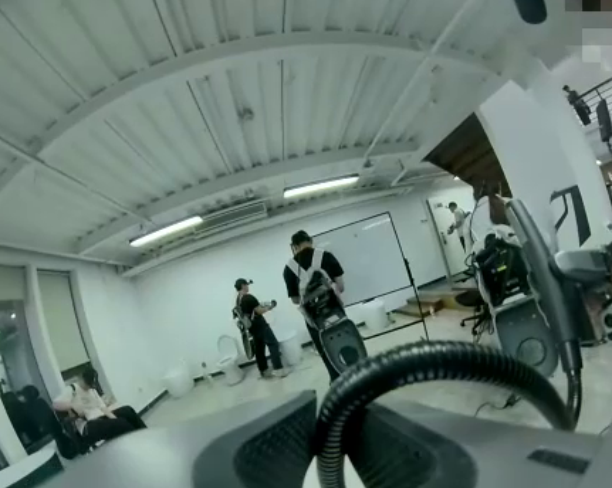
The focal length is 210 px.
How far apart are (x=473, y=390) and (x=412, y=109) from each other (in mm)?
2957

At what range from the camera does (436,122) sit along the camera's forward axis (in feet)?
7.968

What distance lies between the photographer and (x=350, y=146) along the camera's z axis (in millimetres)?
2833

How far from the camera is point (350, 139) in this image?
267.0 centimetres

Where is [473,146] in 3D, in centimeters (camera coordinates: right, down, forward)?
(250.8, -163.4, 269.4)

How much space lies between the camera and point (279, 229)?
3.975m

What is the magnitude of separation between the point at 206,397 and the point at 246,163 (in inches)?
128.04

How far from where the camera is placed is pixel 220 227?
3449 millimetres

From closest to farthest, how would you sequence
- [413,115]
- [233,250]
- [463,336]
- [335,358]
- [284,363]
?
[335,358], [463,336], [413,115], [284,363], [233,250]

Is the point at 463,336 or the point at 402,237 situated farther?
the point at 402,237

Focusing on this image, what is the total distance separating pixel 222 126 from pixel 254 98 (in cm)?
40.4

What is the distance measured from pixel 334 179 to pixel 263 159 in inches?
39.22

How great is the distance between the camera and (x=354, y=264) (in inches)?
86.70

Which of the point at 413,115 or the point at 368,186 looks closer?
the point at 413,115

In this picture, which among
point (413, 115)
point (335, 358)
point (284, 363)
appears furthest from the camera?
point (284, 363)

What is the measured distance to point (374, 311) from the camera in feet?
11.155

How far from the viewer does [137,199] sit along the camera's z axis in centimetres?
230.3

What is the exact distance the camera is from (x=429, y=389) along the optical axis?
4.232 feet

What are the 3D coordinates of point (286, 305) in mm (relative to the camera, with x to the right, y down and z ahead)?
(-367, 1087, 3679)

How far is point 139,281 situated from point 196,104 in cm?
352.4

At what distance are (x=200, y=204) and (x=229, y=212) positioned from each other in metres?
0.433

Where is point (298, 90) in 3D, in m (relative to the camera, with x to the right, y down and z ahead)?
(-0.084, -1.342, 1.726)
